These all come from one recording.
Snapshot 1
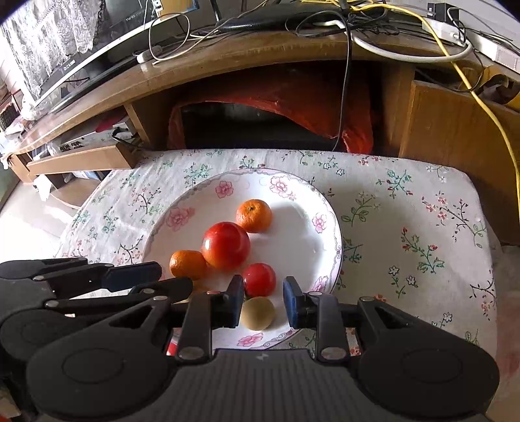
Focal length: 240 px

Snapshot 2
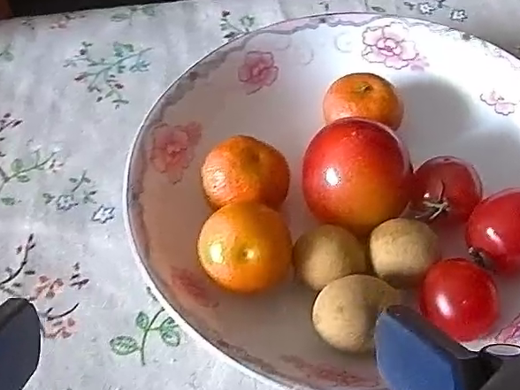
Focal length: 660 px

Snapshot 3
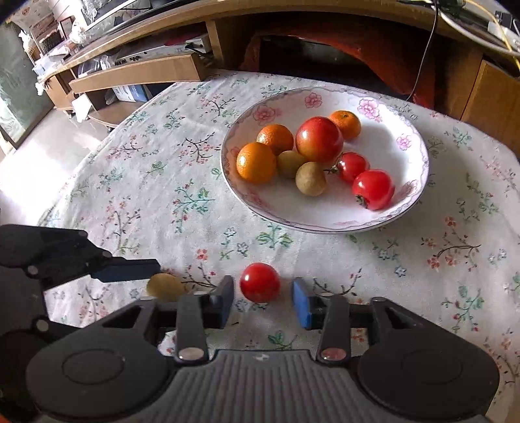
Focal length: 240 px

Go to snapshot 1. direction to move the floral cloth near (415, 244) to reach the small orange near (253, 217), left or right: left
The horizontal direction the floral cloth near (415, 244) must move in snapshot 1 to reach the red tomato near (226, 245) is left.
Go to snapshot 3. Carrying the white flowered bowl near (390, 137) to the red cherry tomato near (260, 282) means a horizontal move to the left in the frame.
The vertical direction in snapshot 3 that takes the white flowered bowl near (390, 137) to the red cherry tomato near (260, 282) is down.
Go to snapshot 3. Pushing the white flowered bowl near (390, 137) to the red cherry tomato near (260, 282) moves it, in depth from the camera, closer
